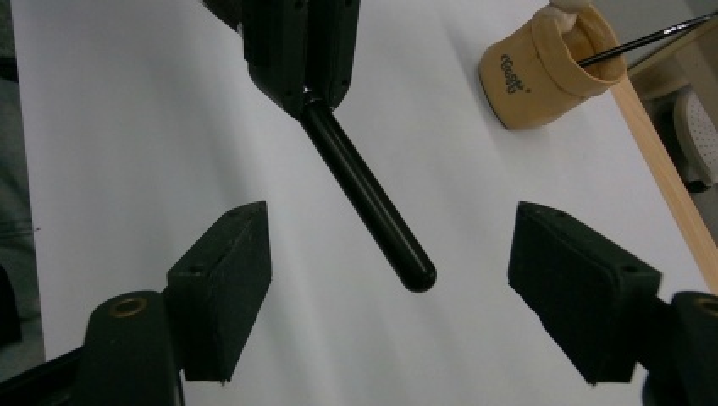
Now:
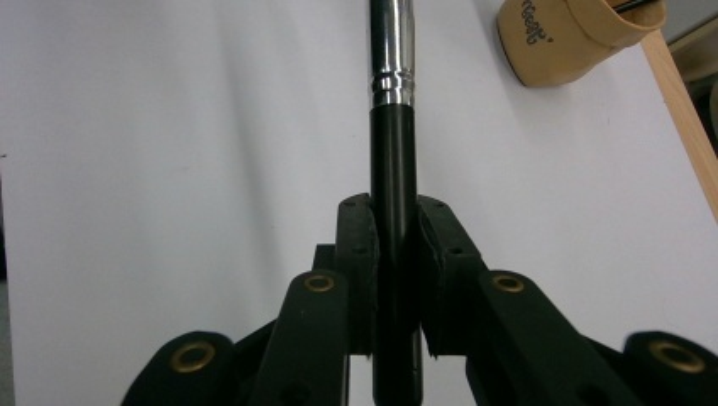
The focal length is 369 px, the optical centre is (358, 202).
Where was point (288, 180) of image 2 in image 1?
[298, 233]
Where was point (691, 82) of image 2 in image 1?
[655, 99]
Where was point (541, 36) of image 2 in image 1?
[519, 87]
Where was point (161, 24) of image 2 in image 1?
[176, 94]
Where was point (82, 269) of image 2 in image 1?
hidden
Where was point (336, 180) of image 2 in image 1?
[341, 230]
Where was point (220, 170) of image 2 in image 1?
hidden
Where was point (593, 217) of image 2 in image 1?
hidden
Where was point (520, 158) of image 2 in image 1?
[507, 196]
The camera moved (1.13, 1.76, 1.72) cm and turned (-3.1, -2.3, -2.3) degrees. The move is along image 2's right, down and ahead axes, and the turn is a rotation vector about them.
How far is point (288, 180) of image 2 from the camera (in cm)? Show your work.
Same point in image 1: (298, 233)
Lens distortion: small
Without the rotation = (298, 233) rotated by (3.1, 2.3, 2.3) degrees = (312, 211)
Disparity in y = 211 - 180 = 31 px
Pixels from centre = 211 - 202 = 9 px
Depth = (focal length * move down - pixels from centre * move ahead) / disparity = (369 * 1.76 - 9 * 1.72) / 31 = (649.44 - 15.48) / 31 = 633.96 / 31 = 20.5 cm
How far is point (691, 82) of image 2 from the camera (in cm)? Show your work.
Same point in image 1: (655, 99)
Lens distortion: small
Without the rotation = (655, 99) rotated by (3.1, 2.3, 2.3) degrees = (690, 86)
Disparity in y = 86 - 82 = 4 px, too small to triangulate
Depth: about 153.8 cm
